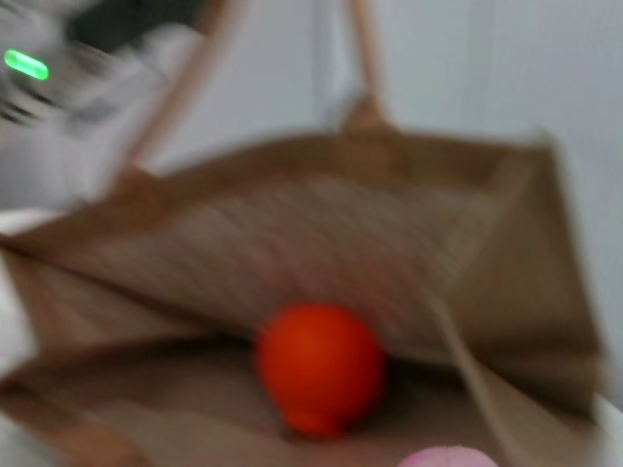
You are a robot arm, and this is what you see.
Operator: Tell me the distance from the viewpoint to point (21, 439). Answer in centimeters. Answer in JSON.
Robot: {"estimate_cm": 39.6}
